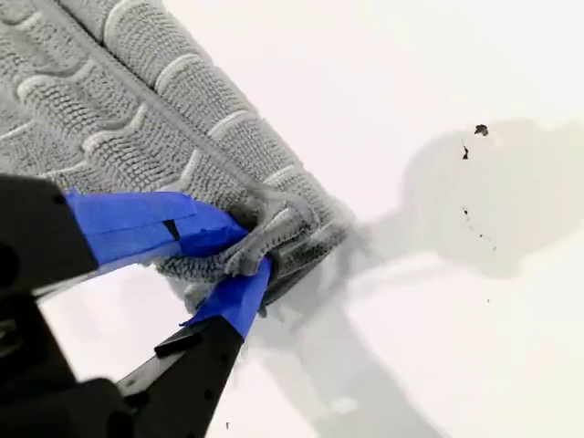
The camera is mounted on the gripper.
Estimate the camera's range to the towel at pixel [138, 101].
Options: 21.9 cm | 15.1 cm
15.1 cm
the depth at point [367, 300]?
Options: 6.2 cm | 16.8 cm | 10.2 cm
16.8 cm
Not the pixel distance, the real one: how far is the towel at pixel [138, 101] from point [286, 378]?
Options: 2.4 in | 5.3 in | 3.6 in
5.3 in
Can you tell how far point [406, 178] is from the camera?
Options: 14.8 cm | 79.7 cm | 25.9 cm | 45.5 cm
14.8 cm
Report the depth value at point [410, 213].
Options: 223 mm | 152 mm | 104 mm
152 mm
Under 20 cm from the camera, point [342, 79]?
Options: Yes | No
Yes
